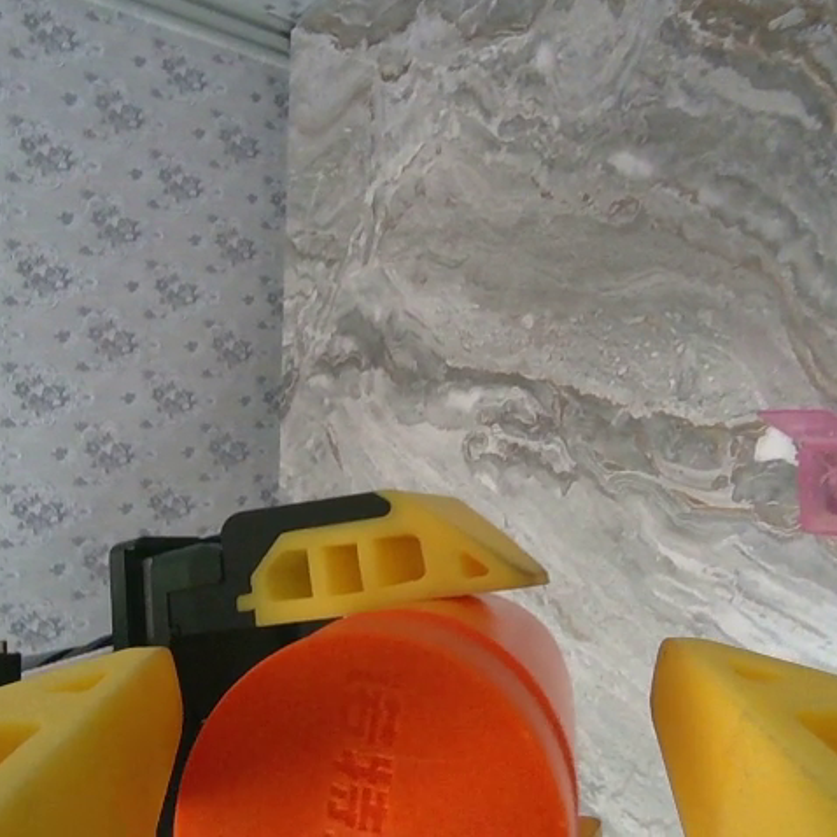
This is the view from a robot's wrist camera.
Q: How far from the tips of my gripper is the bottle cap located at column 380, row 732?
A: 14 millimeters, roughly.
